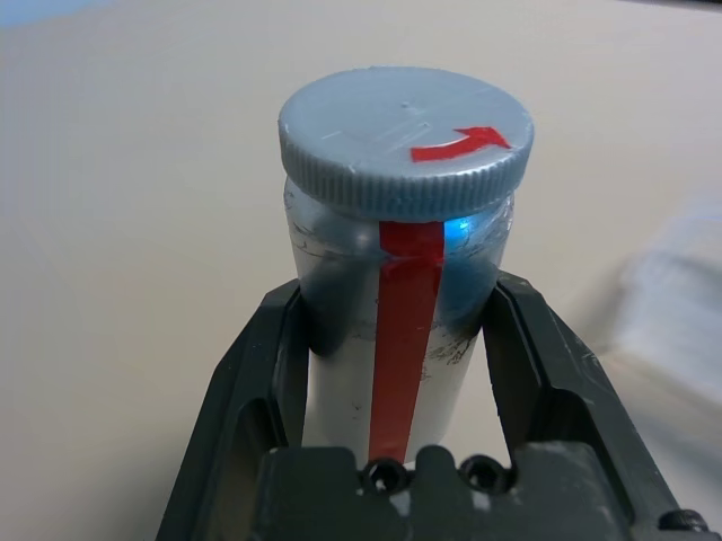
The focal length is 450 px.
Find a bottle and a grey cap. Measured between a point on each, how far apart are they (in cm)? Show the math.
Bottle: at (404, 158), depth ≈ 7.7 cm
Grey cap: at (385, 143), depth ≈ 8.0 cm
Offset in the image plane ≈ 0.5 cm
Depth offset = 8.0 - 7.7 = 0.3 cm
Total distance = √(offset in the image plane² + depth offset²) = √(0.5² + 0.3²) = 0.6 cm
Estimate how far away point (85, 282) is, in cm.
24.8
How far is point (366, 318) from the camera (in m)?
0.096
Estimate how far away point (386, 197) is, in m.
0.076
